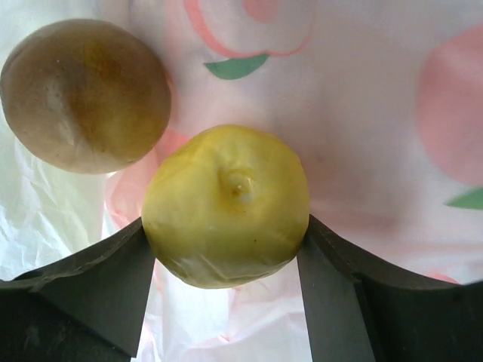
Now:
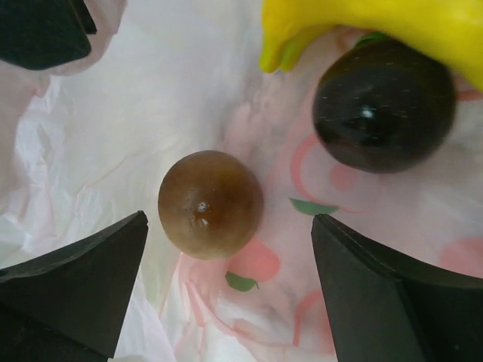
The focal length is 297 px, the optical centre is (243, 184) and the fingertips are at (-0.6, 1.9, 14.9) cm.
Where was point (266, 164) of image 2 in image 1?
[155, 20]
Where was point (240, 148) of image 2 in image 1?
[113, 6]
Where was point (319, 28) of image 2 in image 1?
out of view
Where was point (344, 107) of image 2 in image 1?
out of view
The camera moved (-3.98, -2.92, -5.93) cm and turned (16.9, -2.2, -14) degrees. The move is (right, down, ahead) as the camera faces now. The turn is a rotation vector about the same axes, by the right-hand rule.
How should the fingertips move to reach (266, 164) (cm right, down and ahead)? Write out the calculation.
Match in image 1: (155, 20)
Lens distortion: small
With the camera's turn undone = (155, 20) rotated by (-16.9, 2.2, 14) degrees = (204, 108)
Shift in x = 204 - 266 = -62 px
Pixels from centre = 204 - 243 = -39 px
Depth = (focal length * move right - pixels from centre * move ahead) / shift = (297 * (-3.98) - (-39) * (-5.93)) / (-62) = (-1182.06 - 231.27) / (-62) = -1413.33 / (-62) = 22.8 cm
Right of the camera = (x - centre x) * depth / focal length = (266 - 243) * 22.8 / 297 = 1.8 cm
Down from the camera = (y - centre y) * depth / focal length = (164 - 184) * 22.8 / 297 = -1.5 cm
Offset = (right, down, depth) - fingertips = (1.8, -1.5, 22.8) - (-0.6, 1.9, 14.9) = (2.4, -3.4, 7.9) cm
Would the fingertips close on that exact spot? no
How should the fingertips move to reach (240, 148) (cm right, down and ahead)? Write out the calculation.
Match in image 1: (113, 6)
Lens distortion: small
With the camera's turn undone = (113, 6) rotated by (-16.9, 2.2, 14) degrees = (172, 90)
Shift in x = 172 - 240 = -68 px
Pixels from centre = 172 - 243 = -71 px
Depth = (focal length * move right - pixels from centre * move ahead) / shift = (297 * (-3.98) - (-71) * (-5.93)) / (-68) = (-1182.06 - 421.03) / (-68) = -1603.09 / (-68) = 23.6 cm
Right of the camera = (x - centre x) * depth / focal length = (240 - 243) * 23.6 / 297 = -0.2 cm
Down from the camera = (y - centre y) * depth / focal length = (148 - 184) * 23.6 / 297 = -2.9 cm
Offset = (right, down, depth) - fingertips = (-0.2, -2.9, 23.6) - (-0.6, 1.9, 14.9) = (0.4, -4.8, 8.7) cm
Would the fingertips close on that exact spot? no
